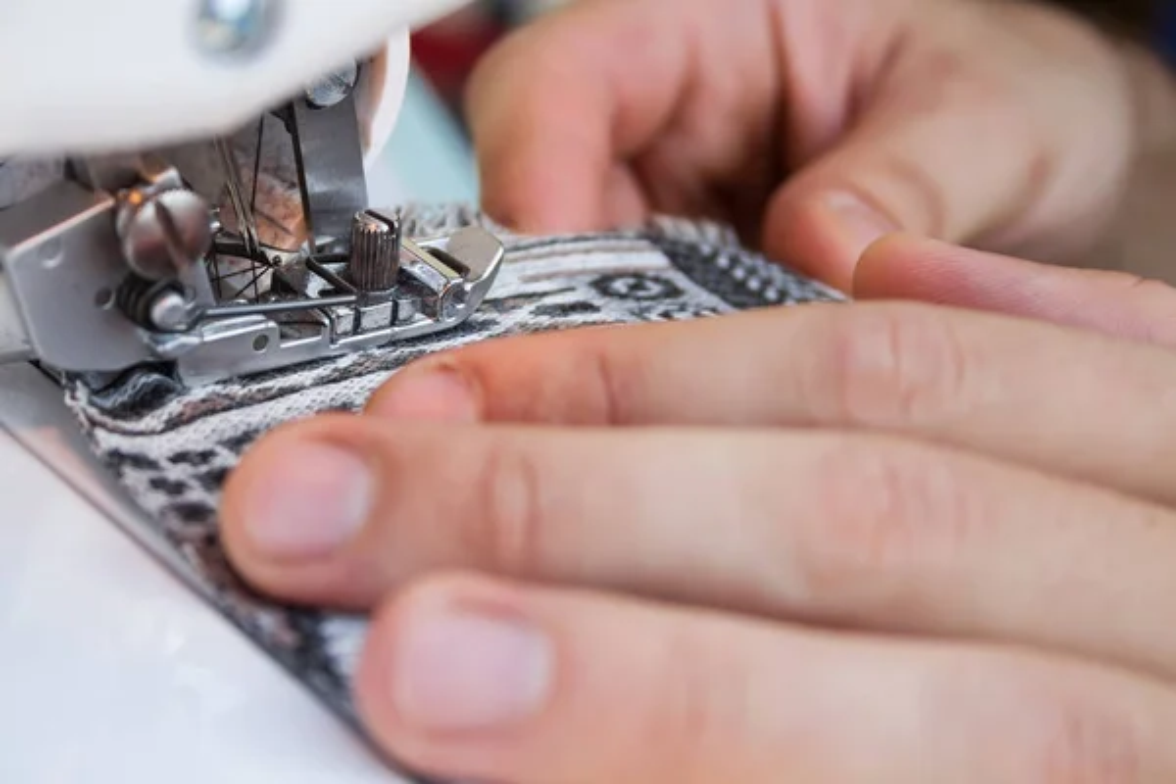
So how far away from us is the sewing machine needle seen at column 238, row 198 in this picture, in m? The sewing machine needle seen at column 238, row 198 sits about 0.204 m away.
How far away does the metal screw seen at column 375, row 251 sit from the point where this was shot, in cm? I'd say 20.3 cm.
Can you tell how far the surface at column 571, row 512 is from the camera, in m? Approximately 0.172 m.
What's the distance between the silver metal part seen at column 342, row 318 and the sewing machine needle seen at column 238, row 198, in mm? It comes to 17 mm.
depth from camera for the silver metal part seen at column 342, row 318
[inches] 7.9 in, roughly.
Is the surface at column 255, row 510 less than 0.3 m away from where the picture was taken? yes
